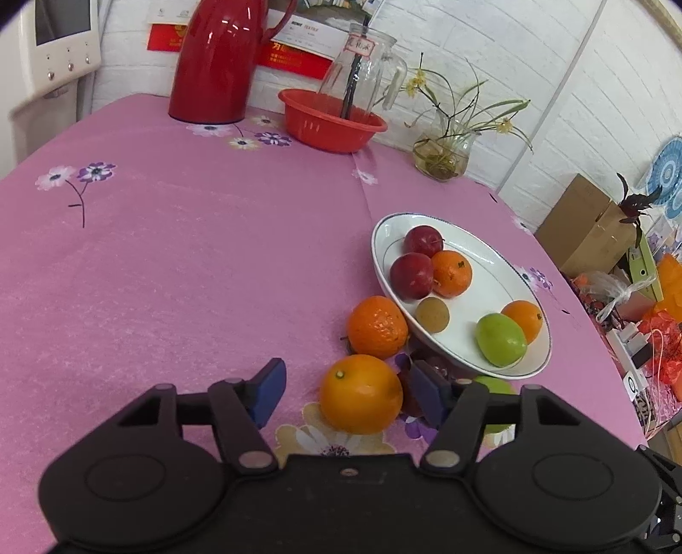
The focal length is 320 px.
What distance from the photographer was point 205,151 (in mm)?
335

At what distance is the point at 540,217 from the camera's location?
2.511 ft

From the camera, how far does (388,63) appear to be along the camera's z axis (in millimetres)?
373

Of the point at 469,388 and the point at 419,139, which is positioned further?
the point at 419,139

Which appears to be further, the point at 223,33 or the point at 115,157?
the point at 223,33

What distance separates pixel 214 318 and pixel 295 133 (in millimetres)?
359

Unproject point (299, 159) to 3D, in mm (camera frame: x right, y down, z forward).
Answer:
(-69, -180, 400)

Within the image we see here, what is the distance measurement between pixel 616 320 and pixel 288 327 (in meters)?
0.954

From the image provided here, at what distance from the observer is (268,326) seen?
20.2 centimetres

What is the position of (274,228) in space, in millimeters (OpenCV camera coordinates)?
(-68, -57, 275)

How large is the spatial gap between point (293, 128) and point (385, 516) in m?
0.490

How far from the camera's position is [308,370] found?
190mm

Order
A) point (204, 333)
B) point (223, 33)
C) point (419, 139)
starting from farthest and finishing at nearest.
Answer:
point (419, 139) > point (223, 33) > point (204, 333)

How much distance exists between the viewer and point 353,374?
0.152m

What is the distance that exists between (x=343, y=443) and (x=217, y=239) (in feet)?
0.593

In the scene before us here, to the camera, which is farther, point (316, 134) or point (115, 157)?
point (316, 134)

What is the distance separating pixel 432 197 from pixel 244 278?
35.2 cm

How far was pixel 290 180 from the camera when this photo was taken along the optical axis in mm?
349

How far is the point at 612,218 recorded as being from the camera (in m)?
0.589

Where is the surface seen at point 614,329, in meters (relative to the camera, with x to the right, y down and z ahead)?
(0.686, 0.097, 0.607)

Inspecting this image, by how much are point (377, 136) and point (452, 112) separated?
0.168 metres

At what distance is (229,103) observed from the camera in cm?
40.1

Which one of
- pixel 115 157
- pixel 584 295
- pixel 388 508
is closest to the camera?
pixel 388 508
